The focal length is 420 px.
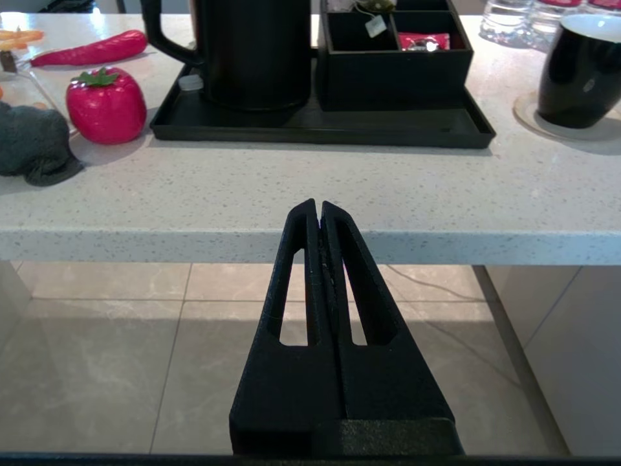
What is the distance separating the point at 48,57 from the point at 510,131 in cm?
61.1

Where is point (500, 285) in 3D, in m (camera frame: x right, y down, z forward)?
(0.576, 0.162, 1.308)

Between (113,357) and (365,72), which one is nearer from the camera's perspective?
(365,72)

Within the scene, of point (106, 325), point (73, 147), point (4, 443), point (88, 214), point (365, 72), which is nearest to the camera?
point (88, 214)

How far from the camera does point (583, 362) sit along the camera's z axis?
92.9 cm

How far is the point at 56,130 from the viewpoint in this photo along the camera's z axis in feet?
1.20

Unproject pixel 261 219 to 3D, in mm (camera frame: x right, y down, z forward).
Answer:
(-42, -11, 353)

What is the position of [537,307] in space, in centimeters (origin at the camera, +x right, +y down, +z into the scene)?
(58.1, 19.3, 110.8)

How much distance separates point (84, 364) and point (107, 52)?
964 mm

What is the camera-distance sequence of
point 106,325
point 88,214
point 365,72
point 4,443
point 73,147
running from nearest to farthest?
point 88,214 → point 73,147 → point 365,72 → point 4,443 → point 106,325

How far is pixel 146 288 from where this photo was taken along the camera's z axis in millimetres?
1356

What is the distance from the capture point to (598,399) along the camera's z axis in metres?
0.89

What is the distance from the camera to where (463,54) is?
0.48m

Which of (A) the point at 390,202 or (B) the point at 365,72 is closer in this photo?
(A) the point at 390,202

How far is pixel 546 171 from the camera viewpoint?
1.403ft

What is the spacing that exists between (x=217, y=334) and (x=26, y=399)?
1.848ft

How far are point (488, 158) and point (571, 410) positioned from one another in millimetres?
813

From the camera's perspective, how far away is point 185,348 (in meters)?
1.20

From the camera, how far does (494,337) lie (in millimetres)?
1217

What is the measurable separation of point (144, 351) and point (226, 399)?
30.0 cm

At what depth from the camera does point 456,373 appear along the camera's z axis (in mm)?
1137

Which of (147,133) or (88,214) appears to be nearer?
(88,214)

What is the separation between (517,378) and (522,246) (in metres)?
0.93
